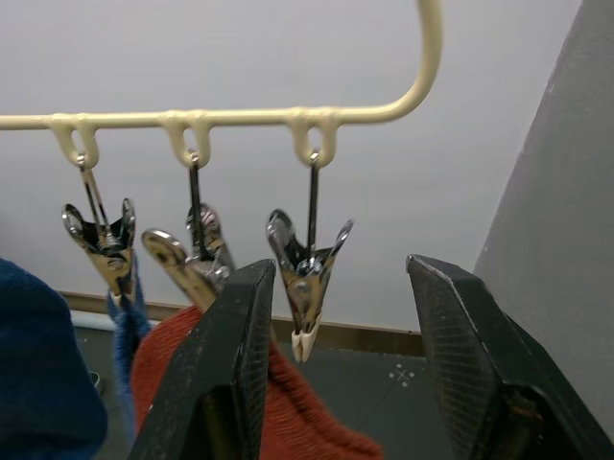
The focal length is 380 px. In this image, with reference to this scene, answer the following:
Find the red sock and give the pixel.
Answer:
(171, 347)

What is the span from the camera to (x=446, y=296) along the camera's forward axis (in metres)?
0.080

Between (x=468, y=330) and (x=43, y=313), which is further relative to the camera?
(x=43, y=313)

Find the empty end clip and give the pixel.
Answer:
[307,279]

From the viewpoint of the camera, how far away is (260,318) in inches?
3.20

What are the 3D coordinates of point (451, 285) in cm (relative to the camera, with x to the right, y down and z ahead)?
(3.0, 1.2, 7.9)

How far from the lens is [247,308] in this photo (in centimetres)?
7.6

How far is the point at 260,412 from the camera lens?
0.252 feet

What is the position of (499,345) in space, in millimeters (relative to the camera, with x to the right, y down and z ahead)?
(34, 21, 65)

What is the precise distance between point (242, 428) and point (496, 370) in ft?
0.147

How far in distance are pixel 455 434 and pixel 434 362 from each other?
0.62 inches

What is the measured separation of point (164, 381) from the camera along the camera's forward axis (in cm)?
6.5

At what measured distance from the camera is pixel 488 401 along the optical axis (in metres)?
0.063

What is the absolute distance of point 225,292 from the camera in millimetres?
81

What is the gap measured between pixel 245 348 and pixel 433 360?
46 millimetres

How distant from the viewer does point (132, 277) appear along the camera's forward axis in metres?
0.194
